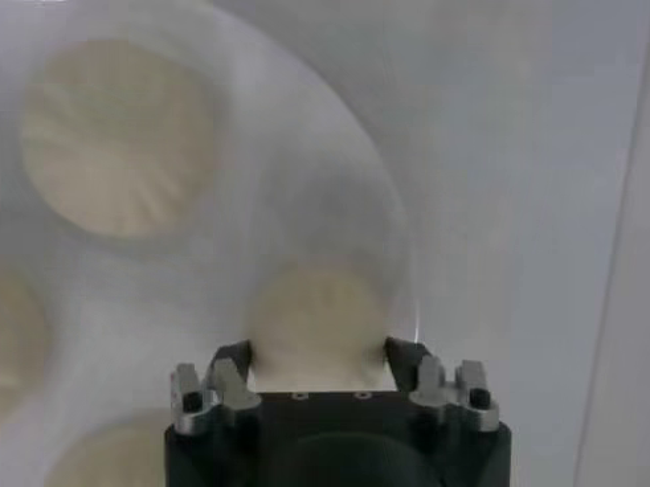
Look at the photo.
If I'm looking through this camera, how far away is pixel 424,253?
(A) 54.6 cm
(B) 28.0 cm
Answer: (B) 28.0 cm
Of the two, pixel 49,312 and pixel 649,359, which is closest to the camera?
(A) pixel 649,359
(B) pixel 49,312
Answer: (B) pixel 49,312
What is the range offset of pixel 527,266 behind pixel 325,45?
(A) 11.9 cm
(B) 18.9 cm
(C) 7.5 cm
(D) 30.1 cm
Answer: (C) 7.5 cm
Could you check if pixel 50,359 is closer to the camera than 50 cm?
(A) Yes
(B) No
Answer: (A) Yes
distance camera pixel 62,330
(A) 22.2 cm
(B) 37.2 cm
Answer: (A) 22.2 cm
Find the distance between pixel 50,359 and pixel 62,330.
Answer: 1.6 cm
